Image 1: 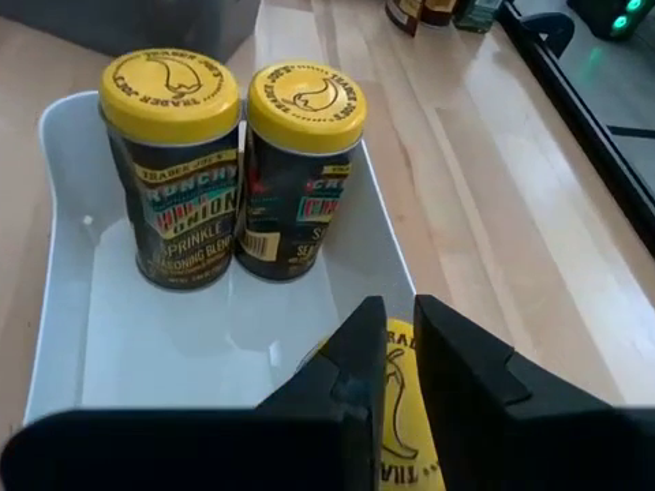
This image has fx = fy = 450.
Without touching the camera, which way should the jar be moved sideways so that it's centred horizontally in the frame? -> Right
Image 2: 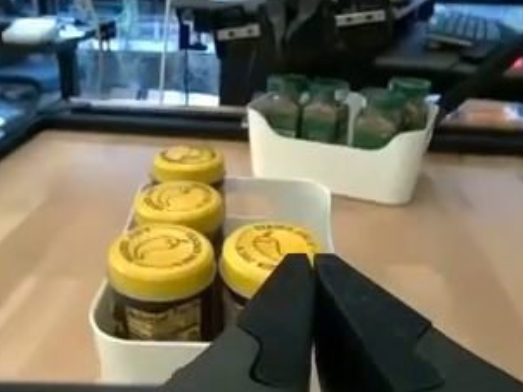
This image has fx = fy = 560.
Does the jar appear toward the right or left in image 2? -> Left
